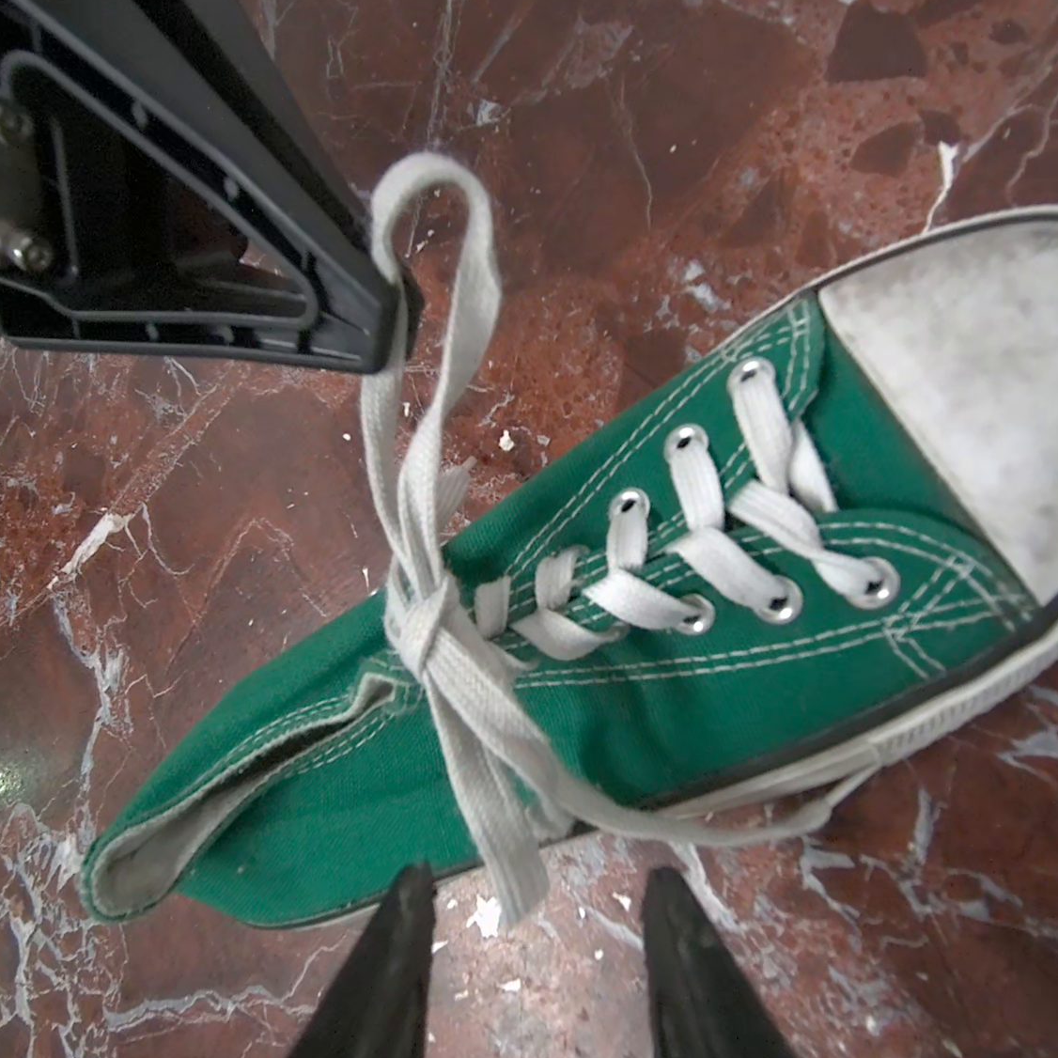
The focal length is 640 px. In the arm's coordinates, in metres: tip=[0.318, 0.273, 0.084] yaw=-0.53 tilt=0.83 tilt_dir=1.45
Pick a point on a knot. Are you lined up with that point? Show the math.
Knot: at (432, 628)
Where the gripper would land, going straight down: (601, 849)
Offset right in the image ≈ -0.021 m
Offset up in the image ≈ 0.039 m
Image right, in the arm's axes = (cos(yaw), sin(yaw)) = (cos(-0.53), sin(-0.53)) = (0.863, -0.506)
Image up, in the arm's axes = (-sin(yaw), cos(yaw)) = (0.506, 0.863)
Move = offset right × image right + offset up × image up = -0.021 × (0.863, -0.506) + 0.039 × (0.506, 0.863) = (0.002, 0.044) m
New position = tip + move = (0.318, 0.273) + (0.002, 0.044) = (0.320, 0.317) m
Length of the move = √(0.002² + 0.044²) = 0.044 m
Lined up (within 0.02 m)? 0.044 ≥ 0.02, so no
